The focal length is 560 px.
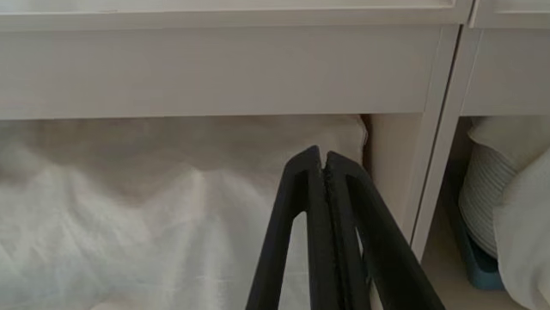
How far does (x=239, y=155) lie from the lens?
73.2cm

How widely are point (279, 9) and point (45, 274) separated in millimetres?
535

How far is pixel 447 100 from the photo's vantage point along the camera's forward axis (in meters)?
0.504

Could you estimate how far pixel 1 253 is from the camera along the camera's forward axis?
29.56 inches

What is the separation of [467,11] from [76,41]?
30.8cm

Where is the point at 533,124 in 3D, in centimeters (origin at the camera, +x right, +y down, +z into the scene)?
(31.5, -3.7, 68.6)

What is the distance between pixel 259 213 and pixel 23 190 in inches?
12.25

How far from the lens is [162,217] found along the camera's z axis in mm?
717

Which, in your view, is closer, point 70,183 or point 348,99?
point 348,99

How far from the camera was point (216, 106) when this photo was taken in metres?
0.500

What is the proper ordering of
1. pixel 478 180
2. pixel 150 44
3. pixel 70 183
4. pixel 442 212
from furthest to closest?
pixel 442 212 → pixel 478 180 → pixel 70 183 → pixel 150 44

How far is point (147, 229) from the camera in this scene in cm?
72.2

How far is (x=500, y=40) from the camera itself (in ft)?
1.508

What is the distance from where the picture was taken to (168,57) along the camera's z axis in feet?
1.522

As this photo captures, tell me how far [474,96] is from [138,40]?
0.959 feet

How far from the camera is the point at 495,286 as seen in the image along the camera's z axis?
32.00 inches

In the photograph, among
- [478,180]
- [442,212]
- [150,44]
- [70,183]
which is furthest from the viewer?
[442,212]

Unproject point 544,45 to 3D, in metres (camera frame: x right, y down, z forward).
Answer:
(0.219, -0.089, 0.461)

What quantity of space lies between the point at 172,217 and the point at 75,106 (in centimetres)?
25.7

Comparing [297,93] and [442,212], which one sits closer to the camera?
[297,93]

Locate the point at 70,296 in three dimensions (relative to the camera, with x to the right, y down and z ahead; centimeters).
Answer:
(-29.1, 20.1, 78.3)

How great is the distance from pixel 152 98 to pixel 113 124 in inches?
12.10

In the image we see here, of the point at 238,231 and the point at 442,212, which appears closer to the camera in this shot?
the point at 238,231
